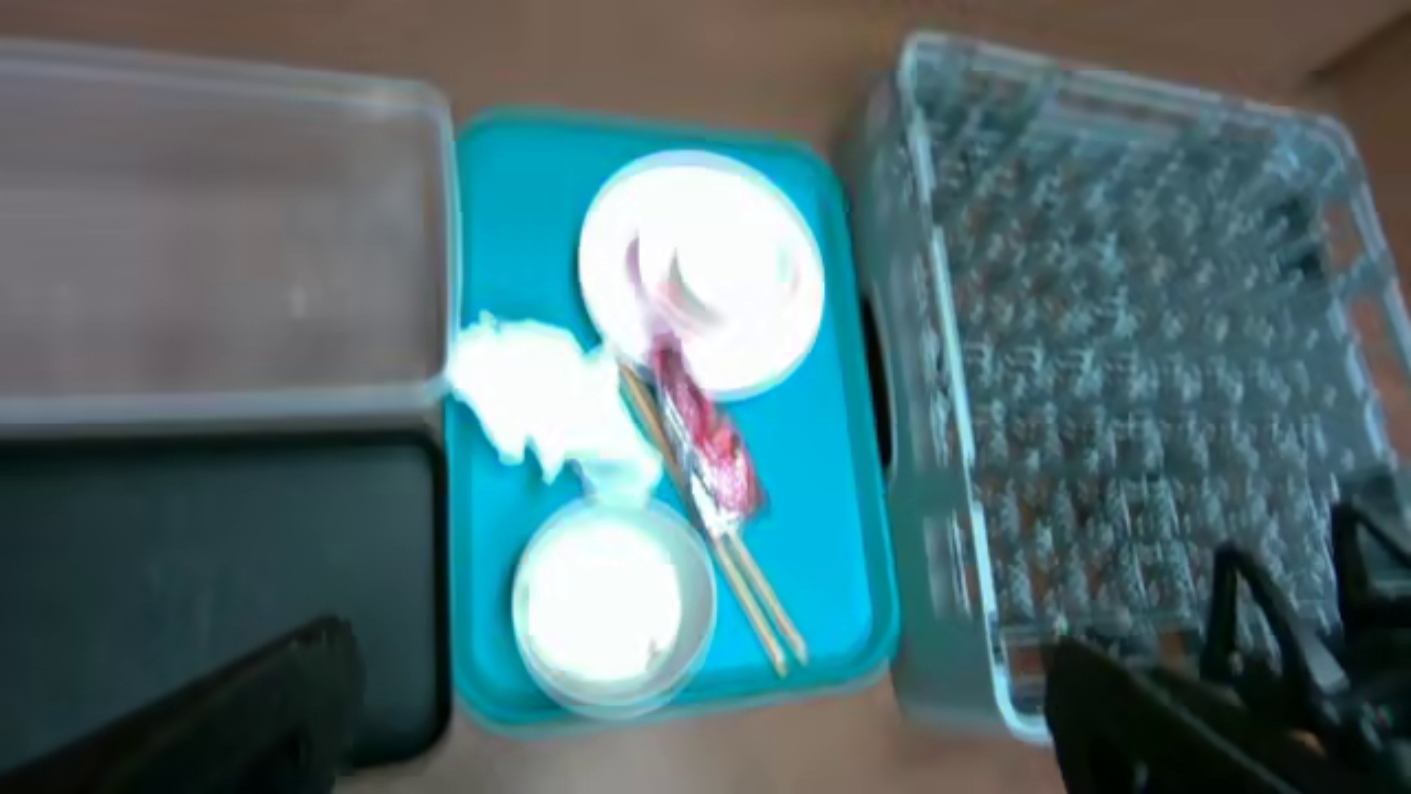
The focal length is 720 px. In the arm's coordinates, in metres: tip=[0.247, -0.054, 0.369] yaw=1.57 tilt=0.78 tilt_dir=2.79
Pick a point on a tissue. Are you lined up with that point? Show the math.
Tissue: pixel (541, 395)
Spot straight below the gripper: (513, 605)
Error right in the image ≈ 0.006 m
Error up in the image ≈ 0.122 m
Image right, in the arm's axes = (cos(yaw), sin(yaw)) = (cos(1.57), sin(1.57)) = (0.001, 1.000)
Image up, in the arm's axes = (-sin(yaw), cos(yaw)) = (-1.000, 0.001)
Move = error right × image right + error up × image up = 0.006 × (0.001, 1.000) + 0.122 × (-1.000, 0.001) = (-0.122, 0.006) m
Target = tip + move = (0.247, -0.054) + (-0.122, 0.006) = (0.125, -0.048) m
Length of the move = √((-0.122)² + 0.006²) = 0.122 m
Lined up (within 0.02 m)? 0.122 ≥ 0.02, so no
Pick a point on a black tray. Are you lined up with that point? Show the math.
Black tray: pixel (188, 543)
Spot straight below the gripper: (513, 605)
Error right in the image ≈ -0.178 m
Error up in the image ≈ 0.031 m
Image right, in the arm's axes = (cos(yaw), sin(yaw)) = (cos(1.57), sin(1.57)) = (0.001, 1.000)
Image up, in the arm's axes = (-sin(yaw), cos(yaw)) = (-1.000, 0.001)
Move = error right × image right + error up × image up = -0.178 × (0.001, 1.000) + 0.031 × (-1.000, 0.001) = (-0.031, -0.178) m
Target = tip + move = (0.247, -0.054) + (-0.031, -0.178) = (0.216, -0.232) m
Length of the move = √((-0.031)² + (-0.178)²) = 0.181 m
Lined up (within 0.02 m)? 0.181 ≥ 0.02, so no
